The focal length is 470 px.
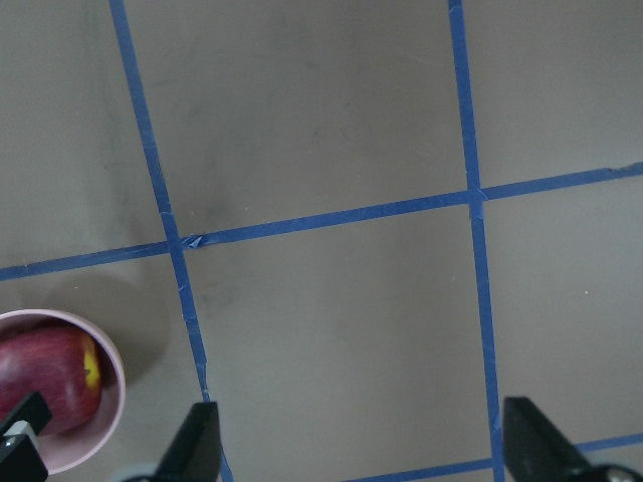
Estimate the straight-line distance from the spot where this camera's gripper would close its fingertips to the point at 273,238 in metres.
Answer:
0.21

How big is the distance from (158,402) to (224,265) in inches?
5.19

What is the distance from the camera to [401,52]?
13.00 inches

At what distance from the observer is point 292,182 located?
34.8 cm

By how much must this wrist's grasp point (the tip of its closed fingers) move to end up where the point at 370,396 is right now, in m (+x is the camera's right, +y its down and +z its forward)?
(0.027, 0.069, 0.225)

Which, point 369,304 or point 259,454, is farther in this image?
point 259,454

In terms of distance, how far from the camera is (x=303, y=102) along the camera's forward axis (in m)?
0.34

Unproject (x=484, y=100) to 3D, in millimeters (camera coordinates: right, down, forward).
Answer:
(118, -103, 338)

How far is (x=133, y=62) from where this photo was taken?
0.33 m

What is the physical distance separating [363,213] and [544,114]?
15.0cm

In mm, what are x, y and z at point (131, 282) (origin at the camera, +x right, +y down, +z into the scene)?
(-149, 31, 363)

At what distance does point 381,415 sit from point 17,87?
1.225ft

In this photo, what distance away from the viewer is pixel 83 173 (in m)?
0.34

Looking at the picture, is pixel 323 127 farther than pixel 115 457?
No

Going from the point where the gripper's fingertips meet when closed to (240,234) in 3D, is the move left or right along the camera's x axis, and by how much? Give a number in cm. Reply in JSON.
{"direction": "left", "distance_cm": 7.5}

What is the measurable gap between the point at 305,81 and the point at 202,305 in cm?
18.8

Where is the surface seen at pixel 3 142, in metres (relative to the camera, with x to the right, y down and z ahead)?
(-0.233, -0.074, 0.339)

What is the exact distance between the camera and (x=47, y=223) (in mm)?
352

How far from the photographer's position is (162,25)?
0.32m

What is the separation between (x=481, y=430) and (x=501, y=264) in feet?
0.48

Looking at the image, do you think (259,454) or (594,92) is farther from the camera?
(259,454)

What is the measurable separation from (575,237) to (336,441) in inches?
10.02

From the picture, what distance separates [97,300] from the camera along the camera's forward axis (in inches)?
14.43

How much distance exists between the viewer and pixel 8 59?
32.7 cm

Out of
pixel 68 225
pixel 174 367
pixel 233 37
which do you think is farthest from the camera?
pixel 174 367

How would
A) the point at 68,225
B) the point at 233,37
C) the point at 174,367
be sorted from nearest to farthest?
the point at 233,37
the point at 68,225
the point at 174,367

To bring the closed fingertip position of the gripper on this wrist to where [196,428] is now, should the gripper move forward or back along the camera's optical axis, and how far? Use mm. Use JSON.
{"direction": "back", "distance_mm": 33}
